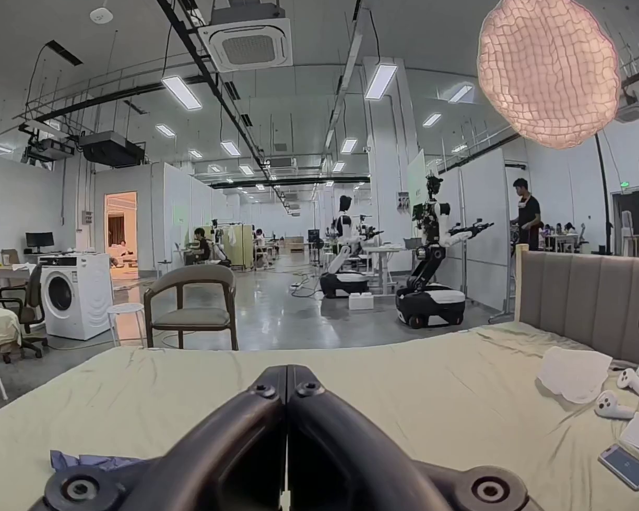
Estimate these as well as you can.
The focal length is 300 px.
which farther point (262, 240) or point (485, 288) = Point (262, 240).
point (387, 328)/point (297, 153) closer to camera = Point (387, 328).
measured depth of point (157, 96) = 6.4 meters.
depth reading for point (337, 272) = 4.7 meters.
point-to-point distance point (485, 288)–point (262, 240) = 5.8 meters.
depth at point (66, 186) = 5.8 meters.
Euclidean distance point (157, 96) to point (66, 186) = 3.5 meters.
